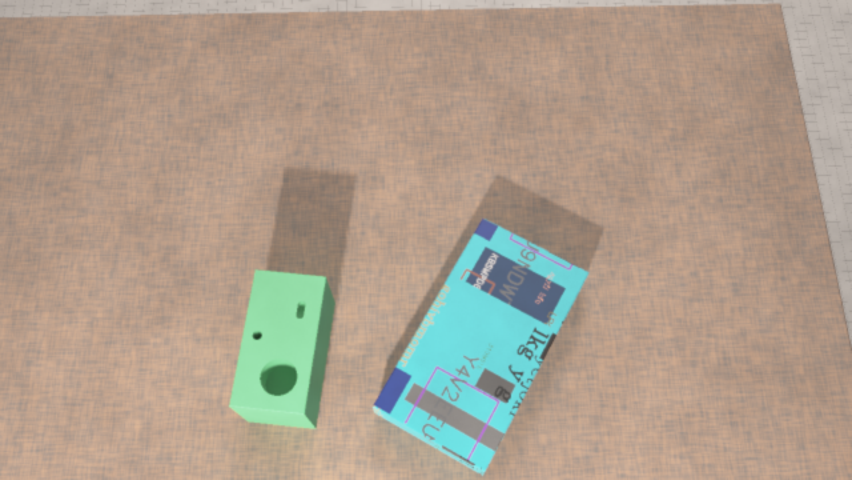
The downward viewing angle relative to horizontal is 69 degrees.
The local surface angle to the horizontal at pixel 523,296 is 0 degrees.
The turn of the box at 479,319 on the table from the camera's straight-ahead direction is 30 degrees.
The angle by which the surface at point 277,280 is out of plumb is 90 degrees.
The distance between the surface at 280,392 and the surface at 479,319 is 14 cm.
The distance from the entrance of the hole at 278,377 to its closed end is 2 cm.
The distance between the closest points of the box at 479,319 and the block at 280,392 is 4 cm.
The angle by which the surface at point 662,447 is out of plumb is 90 degrees.
